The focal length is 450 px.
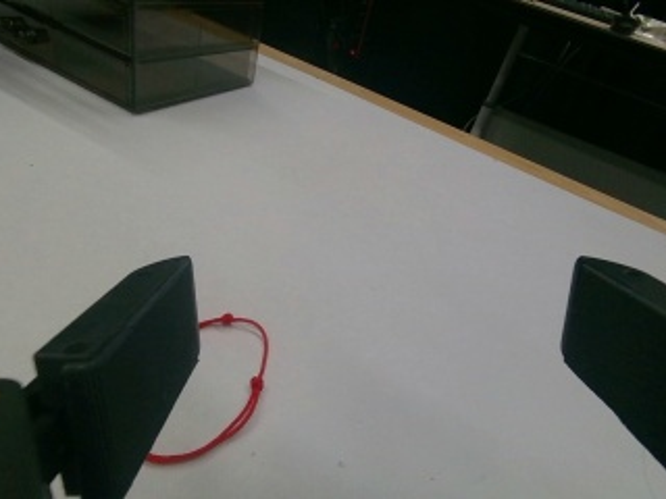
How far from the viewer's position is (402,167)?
0.355m

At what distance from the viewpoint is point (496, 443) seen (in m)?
0.175

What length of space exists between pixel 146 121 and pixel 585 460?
318 mm

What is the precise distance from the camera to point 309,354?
0.187m

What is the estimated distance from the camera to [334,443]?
15.8 cm

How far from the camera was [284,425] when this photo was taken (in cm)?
15.9

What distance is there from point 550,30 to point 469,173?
0.922 meters

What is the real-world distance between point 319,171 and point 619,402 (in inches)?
10.16

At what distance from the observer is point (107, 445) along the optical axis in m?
0.061

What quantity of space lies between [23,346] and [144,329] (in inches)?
4.72

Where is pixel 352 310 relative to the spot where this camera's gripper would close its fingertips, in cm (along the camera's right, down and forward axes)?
(-0.1, 2.3, 10.2)

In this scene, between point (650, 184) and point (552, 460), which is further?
point (650, 184)

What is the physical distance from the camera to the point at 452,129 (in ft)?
1.665

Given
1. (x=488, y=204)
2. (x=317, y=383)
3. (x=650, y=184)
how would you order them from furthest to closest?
(x=650, y=184), (x=488, y=204), (x=317, y=383)

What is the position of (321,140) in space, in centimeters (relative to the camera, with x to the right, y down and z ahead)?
(-0.9, -8.6, 35.7)

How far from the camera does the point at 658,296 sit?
0.076m

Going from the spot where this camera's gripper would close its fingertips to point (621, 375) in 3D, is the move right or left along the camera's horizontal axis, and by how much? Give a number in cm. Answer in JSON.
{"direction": "right", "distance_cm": 4.1}

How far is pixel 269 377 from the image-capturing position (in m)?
0.173

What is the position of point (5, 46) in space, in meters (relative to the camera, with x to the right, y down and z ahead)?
(-0.254, -0.158, 0.353)

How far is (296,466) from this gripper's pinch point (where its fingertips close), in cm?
7.8

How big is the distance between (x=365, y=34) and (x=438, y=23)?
34.5 centimetres

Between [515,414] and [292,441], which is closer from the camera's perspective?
[292,441]

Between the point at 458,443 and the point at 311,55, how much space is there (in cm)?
164.1

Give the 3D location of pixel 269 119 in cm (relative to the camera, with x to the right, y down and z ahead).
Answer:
(-5.1, -10.5, 36.6)

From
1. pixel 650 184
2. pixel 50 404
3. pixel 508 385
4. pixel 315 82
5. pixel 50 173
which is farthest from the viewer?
pixel 650 184

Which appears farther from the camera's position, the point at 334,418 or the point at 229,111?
the point at 229,111

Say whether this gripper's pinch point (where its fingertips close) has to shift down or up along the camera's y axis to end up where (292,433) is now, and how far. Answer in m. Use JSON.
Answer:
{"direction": "down", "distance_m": 0.058}
